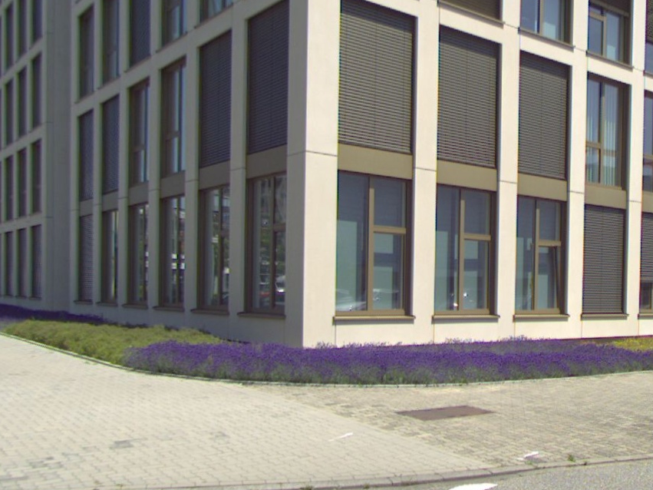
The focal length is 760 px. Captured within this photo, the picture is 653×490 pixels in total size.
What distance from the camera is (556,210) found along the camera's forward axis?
805 inches

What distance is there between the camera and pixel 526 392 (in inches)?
463

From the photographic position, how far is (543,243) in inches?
784

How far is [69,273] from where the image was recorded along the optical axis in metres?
29.8

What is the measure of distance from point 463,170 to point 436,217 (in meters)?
1.25

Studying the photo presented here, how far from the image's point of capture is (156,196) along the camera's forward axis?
22.6m

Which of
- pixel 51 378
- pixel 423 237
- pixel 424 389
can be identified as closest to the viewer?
pixel 424 389

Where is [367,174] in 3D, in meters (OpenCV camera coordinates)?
(0.92, -1.45, 16.70)

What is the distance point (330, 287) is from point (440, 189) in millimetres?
4212

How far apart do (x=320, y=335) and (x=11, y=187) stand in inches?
1064

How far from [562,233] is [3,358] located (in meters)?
13.6

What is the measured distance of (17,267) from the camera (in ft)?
124

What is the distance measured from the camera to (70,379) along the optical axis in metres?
12.3

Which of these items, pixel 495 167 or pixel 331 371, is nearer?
pixel 331 371

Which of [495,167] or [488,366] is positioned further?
[495,167]

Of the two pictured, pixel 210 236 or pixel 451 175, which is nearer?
pixel 451 175

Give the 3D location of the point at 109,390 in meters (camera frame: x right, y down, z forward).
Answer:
(-3.09, 2.03, 11.36)

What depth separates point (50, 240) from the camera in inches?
1308

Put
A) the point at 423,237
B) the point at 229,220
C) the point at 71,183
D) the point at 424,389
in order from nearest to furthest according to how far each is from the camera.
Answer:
the point at 424,389
the point at 423,237
the point at 229,220
the point at 71,183

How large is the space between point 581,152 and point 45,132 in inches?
886

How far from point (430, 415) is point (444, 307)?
29.1 feet

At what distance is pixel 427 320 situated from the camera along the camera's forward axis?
17209 millimetres

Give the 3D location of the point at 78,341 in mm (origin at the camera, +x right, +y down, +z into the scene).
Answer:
(-4976, 1916, 16210)
